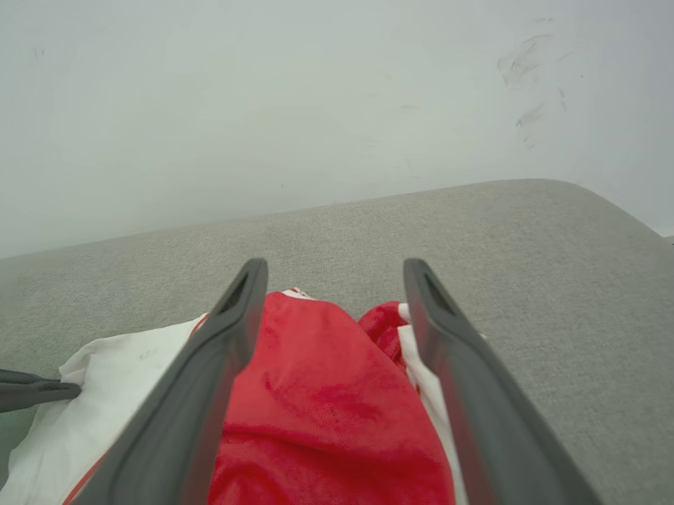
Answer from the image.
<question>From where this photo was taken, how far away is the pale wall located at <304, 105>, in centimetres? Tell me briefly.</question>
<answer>The pale wall located at <304, 105> has a depth from the camera of 54.7 cm.</answer>
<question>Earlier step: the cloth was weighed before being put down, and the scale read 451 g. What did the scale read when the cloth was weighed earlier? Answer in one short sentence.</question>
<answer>The scale read 451 g.</answer>
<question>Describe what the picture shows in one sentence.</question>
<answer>A crumpled red and white piece of fabric lies on a grey surface in front of a pale wall, with the two dark fingers of your gripper over it and another dark gripper tip touching the white part at the left.</answer>
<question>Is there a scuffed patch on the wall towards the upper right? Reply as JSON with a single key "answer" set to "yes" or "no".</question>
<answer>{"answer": "yes"}</answer>
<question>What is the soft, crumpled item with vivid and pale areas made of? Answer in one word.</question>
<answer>Fabric</answer>
